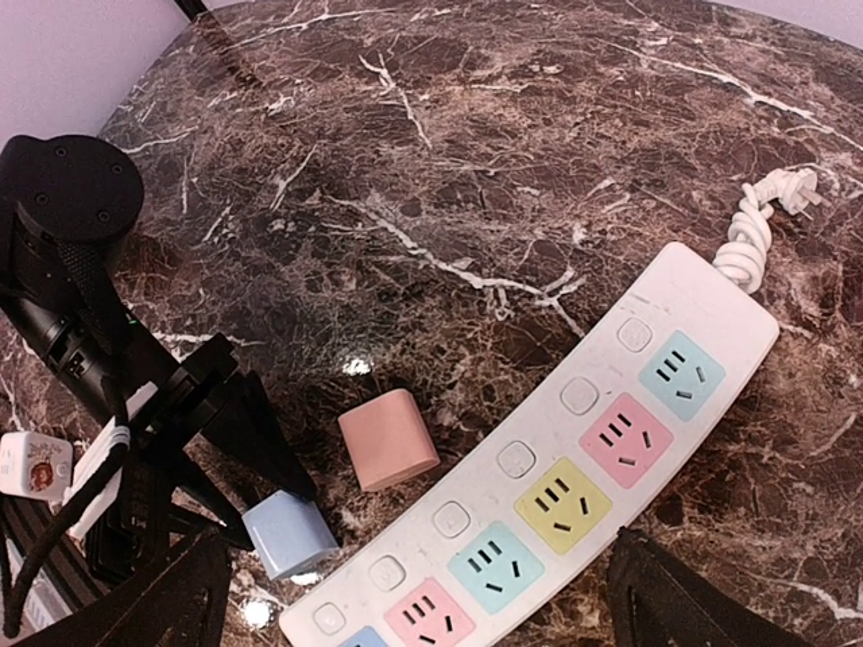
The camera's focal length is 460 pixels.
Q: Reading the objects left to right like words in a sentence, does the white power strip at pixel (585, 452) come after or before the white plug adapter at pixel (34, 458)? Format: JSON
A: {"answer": "after"}
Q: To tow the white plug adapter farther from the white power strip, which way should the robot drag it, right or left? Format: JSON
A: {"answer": "left"}
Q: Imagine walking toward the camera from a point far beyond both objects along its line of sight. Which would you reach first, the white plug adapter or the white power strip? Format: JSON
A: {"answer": "the white plug adapter"}
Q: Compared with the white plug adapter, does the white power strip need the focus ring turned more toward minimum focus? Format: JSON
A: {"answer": "yes"}
